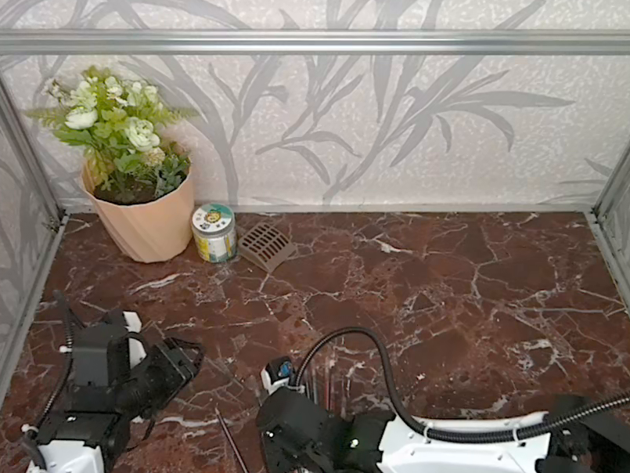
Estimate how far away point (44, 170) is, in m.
1.181
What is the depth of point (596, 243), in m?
1.187
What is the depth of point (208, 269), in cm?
113.4
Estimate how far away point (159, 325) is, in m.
1.051
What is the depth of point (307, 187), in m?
1.234
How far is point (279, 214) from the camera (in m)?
1.235
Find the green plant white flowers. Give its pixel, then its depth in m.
(125, 158), 1.001 m
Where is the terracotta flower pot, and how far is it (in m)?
(151, 232), 1.047 m
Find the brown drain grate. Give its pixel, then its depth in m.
(263, 243), 1.147 m
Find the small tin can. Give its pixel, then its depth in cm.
(214, 224), 109.4 cm
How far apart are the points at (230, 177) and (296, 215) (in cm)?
16.0
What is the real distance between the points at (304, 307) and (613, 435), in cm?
65.1
